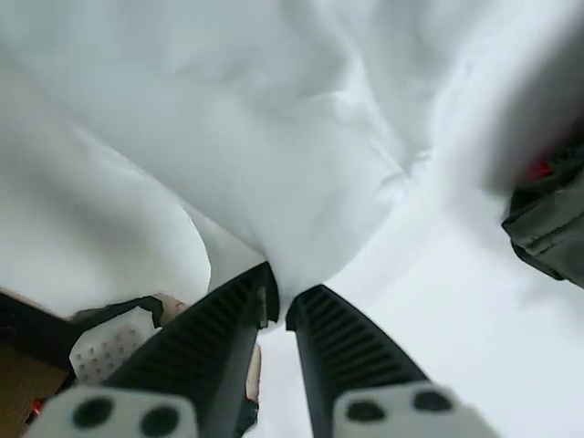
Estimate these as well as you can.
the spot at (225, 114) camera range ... 18.2 centimeters
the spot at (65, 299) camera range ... 24.8 centimeters
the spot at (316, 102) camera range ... 17.7 centimeters
